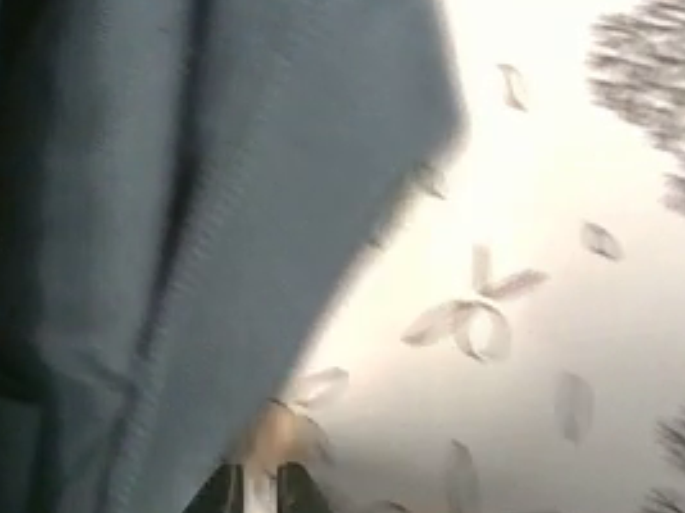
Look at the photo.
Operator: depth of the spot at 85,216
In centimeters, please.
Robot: 14.5 centimeters.
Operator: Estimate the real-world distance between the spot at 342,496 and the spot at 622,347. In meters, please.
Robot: 0.049 meters.
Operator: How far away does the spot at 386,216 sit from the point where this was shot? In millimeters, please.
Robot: 134 millimeters.
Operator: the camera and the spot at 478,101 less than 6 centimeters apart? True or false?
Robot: False.
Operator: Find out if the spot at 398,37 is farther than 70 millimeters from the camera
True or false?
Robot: True.
